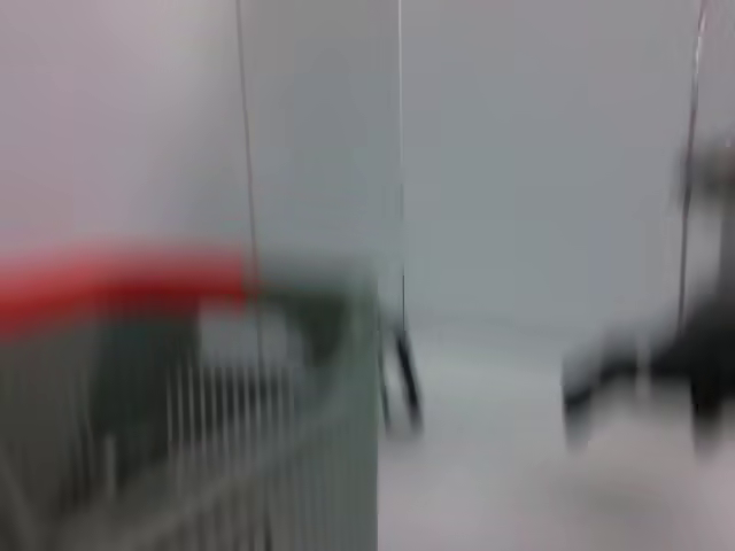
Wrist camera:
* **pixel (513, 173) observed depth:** 97.6 cm.
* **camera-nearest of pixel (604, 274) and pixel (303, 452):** Pixel (303, 452).
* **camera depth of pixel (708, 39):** 84.0 cm.
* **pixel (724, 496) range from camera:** 49.7 cm.
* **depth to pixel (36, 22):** 49.5 cm.
